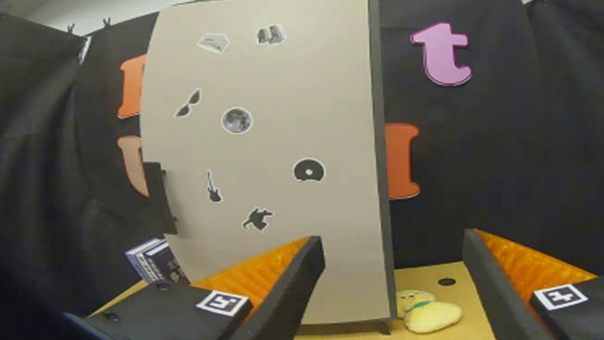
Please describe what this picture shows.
The picture shows a tall, light-coloured cabinet-like panel decorated with stickers in front of black fabric with colourful letters, with two gripper fingers in the foreground.
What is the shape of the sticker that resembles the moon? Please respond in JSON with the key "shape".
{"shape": "circle"}
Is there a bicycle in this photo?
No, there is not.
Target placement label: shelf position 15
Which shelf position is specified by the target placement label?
The label specifies shelf position 15.
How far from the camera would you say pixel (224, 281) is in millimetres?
114 millimeters
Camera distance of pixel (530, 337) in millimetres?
53 millimeters
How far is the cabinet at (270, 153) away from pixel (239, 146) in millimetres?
48 millimeters
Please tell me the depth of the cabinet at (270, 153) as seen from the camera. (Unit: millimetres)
433 millimeters
